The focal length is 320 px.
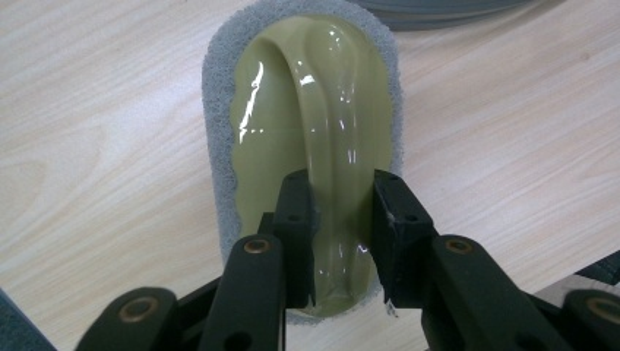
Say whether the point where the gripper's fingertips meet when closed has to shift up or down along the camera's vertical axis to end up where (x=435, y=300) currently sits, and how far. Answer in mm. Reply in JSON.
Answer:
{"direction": "down", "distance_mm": 21}

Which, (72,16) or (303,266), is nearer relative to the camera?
(303,266)

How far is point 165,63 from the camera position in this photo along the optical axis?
0.608ft

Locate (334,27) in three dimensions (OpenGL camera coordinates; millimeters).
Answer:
(7, 43, -92)

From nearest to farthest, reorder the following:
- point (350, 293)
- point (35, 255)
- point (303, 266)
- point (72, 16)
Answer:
point (303, 266) < point (350, 293) < point (72, 16) < point (35, 255)

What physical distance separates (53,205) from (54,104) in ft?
0.207

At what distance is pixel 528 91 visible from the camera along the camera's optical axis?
0.211 metres

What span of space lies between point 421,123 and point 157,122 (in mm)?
168

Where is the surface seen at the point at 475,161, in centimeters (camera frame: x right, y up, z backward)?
(11.5, 1.0, -22.0)

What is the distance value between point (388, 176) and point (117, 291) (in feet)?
0.691

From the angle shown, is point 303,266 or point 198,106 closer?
point 303,266

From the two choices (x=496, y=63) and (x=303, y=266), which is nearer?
(x=303, y=266)

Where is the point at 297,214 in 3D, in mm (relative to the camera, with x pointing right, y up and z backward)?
(-3, -9, -76)

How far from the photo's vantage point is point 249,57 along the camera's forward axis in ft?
0.323

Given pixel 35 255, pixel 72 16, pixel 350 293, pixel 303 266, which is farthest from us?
pixel 35 255

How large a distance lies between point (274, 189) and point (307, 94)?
1.35 inches

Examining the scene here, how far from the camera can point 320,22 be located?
93mm

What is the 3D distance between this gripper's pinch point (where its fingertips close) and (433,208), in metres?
0.137

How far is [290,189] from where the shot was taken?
0.088m

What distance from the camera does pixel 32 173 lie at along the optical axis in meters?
0.192

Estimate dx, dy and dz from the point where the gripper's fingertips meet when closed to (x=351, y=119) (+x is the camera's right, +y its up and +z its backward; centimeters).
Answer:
(0.2, 2.4, 2.2)

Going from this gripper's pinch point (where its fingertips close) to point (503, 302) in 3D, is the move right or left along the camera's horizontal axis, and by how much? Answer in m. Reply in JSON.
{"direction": "right", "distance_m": 0.024}

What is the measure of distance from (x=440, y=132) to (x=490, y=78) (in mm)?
47

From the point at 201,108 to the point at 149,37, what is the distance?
0.048 m

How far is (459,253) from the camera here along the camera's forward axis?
68 millimetres

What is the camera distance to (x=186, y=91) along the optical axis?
190mm

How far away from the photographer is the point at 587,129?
22.3cm
